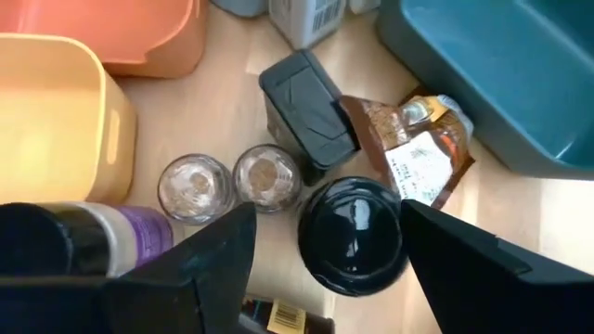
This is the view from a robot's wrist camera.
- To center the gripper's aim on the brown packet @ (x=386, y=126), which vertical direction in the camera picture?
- up
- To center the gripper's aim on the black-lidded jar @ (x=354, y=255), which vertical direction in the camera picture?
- down
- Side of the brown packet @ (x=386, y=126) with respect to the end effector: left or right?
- right
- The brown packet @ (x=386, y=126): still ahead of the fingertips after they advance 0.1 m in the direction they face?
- nope
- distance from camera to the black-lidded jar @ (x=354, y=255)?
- roughly 0.110 m
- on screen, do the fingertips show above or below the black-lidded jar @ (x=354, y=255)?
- above
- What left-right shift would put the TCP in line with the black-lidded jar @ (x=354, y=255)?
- right 0.011 m
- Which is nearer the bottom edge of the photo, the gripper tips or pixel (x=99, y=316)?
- pixel (x=99, y=316)
